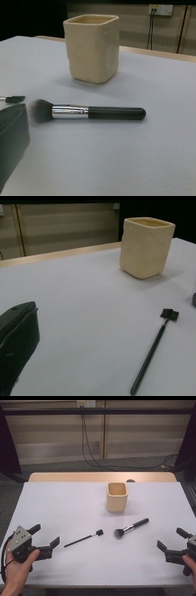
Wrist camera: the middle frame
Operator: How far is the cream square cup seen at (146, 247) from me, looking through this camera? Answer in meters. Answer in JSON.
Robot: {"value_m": 0.334}
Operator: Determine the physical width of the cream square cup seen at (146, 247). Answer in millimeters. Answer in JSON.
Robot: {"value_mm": 96}
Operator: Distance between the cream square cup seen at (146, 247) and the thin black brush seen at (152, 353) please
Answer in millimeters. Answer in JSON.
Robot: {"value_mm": 200}
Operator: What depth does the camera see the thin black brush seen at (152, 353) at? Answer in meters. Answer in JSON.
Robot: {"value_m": 0.217}
